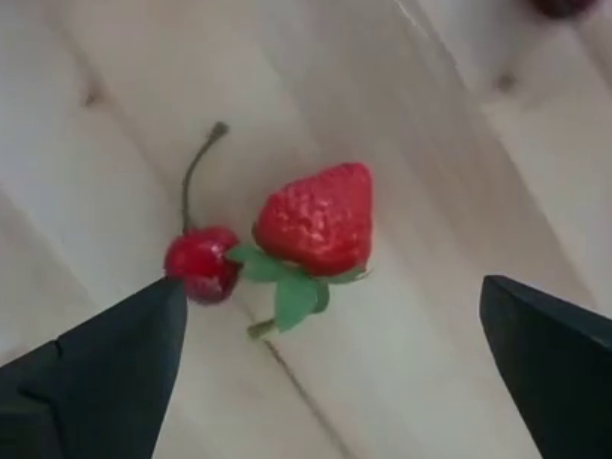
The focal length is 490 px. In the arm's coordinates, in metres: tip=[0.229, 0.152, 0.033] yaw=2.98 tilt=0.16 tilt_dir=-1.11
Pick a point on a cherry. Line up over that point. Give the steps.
Cherry: at (199, 263)
Where the gripper would land: (347, 274)
Error right in the image ≈ -0.040 m
Error up in the image ≈ -0.002 m
Image right, in the arm's axes = (cos(yaw), sin(yaw)) = (cos(2.98), sin(2.98)) = (-0.987, 0.161)
Image up, in the arm's axes = (-sin(yaw), cos(yaw)) = (-0.161, -0.987)
Move = error right × image right + error up × image up = -0.040 × (-0.987, 0.161) + (-0.002) × (-0.161, -0.987) = (0.040, -0.004) m
Goal = tip + move = (0.229, 0.152) + (0.040, -0.004) = (0.269, 0.148) m
Distance to move = √(0.040² + (-0.004)²) = 0.040 m
Already lined up (within 0.02 m)? 0.040 ≥ 0.02, so no
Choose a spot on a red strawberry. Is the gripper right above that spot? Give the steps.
Red strawberry: at (314, 223)
Where the gripper would land: (347, 274)
Error right in the image ≈ -0.008 m
Error up in the image ≈ 0.013 m
Image right, in the arm's axes = (cos(yaw), sin(yaw)) = (cos(2.98), sin(2.98)) = (-0.987, 0.161)
Image up, in the arm's axes = (-sin(yaw), cos(yaw)) = (-0.161, -0.987)
Move = error right × image right + error up × image up = -0.008 × (-0.987, 0.161) + 0.013 × (-0.161, -0.987) = (0.006, -0.014) m
Goal = tip + move = (0.229, 0.152) + (0.006, -0.014) = (0.235, 0.138) m
Distance to move = √(0.006² + (-0.014)²) = 0.015 m
Lined up (within 0.02 m)? 0.015 < 0.02, so yes
